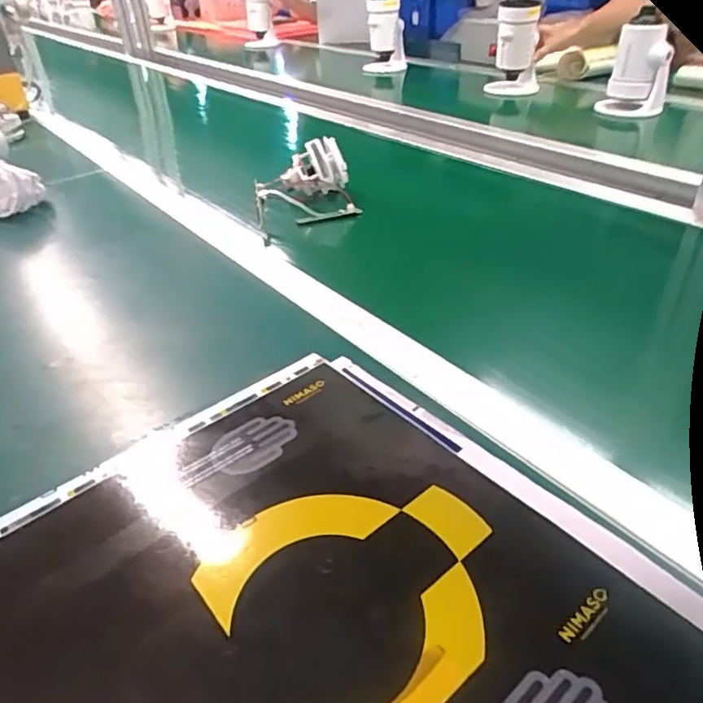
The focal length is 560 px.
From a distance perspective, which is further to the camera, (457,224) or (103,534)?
(457,224)

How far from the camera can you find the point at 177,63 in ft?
5.672

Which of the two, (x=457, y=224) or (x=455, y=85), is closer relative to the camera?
(x=457, y=224)

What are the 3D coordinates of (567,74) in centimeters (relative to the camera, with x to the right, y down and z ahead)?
(43.5, -55.8, 112.3)

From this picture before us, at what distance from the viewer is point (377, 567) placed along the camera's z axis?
29.6 centimetres

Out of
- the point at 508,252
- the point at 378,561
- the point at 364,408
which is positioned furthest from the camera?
the point at 508,252

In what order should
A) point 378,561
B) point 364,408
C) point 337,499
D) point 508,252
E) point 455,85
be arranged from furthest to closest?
point 455,85 > point 508,252 > point 364,408 > point 337,499 > point 378,561

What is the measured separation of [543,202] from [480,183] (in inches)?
4.29

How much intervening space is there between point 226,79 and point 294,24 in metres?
0.828

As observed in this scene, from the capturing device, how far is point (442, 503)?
1.059ft

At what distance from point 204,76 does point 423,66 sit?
63.6 centimetres

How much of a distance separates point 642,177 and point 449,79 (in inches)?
29.29

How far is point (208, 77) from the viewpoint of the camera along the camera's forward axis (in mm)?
1523

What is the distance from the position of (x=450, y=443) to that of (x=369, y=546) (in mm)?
89

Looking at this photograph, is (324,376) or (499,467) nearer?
(499,467)

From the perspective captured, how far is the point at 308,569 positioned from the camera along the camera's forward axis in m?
0.296

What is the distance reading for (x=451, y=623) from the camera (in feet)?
0.878

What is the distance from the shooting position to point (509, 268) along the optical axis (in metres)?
0.824

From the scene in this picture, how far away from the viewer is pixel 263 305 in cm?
54.6

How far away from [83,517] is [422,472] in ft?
0.673

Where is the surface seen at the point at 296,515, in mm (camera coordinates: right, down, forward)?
(-32, 94, 321)

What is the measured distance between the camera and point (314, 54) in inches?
73.03

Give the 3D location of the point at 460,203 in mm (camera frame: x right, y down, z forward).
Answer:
(164, -223, 841)
